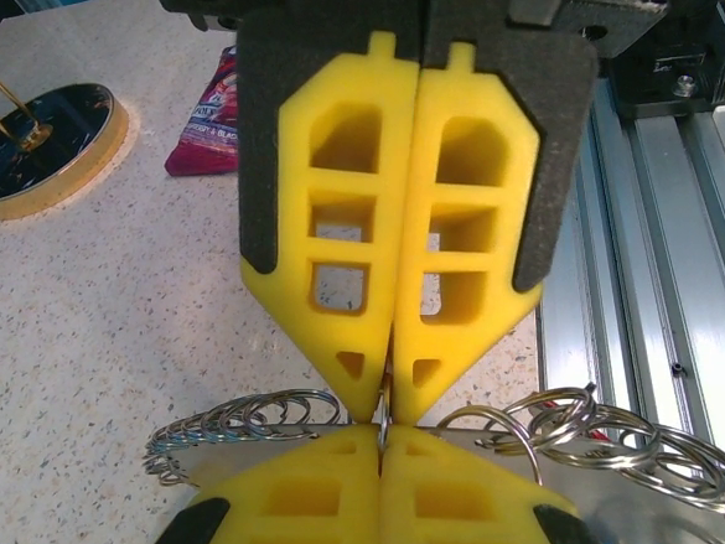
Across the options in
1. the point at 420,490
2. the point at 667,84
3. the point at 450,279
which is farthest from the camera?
the point at 667,84

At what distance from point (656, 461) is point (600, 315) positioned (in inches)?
5.56

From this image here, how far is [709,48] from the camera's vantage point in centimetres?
28.6

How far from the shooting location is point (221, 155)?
0.352 metres

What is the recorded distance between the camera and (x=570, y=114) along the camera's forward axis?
71mm

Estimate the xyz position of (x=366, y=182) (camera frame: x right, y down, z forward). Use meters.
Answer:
(0.001, -0.014, 0.073)

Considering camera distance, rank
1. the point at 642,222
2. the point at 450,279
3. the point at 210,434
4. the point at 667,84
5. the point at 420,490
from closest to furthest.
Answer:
the point at 420,490 < the point at 450,279 < the point at 210,434 < the point at 642,222 < the point at 667,84

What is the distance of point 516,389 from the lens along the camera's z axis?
216mm

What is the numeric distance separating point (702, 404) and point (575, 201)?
12.2cm

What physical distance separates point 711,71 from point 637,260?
0.139 meters

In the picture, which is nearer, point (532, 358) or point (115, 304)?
point (532, 358)

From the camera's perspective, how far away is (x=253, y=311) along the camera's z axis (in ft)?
0.926

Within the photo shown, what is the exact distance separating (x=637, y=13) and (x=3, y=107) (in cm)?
64.0

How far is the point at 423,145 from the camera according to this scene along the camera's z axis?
0.072 metres

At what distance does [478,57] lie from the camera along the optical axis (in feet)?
0.224

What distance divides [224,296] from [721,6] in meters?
0.358

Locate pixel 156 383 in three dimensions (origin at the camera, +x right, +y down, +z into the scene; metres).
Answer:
(-0.115, 0.062, 0.271)

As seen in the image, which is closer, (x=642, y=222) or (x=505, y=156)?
(x=505, y=156)

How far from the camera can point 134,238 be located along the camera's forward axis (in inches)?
13.69

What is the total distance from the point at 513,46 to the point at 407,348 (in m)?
0.050

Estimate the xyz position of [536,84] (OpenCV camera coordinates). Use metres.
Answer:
(0.025, -0.027, 0.070)

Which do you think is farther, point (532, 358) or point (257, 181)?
point (532, 358)

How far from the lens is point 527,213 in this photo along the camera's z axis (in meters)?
0.076
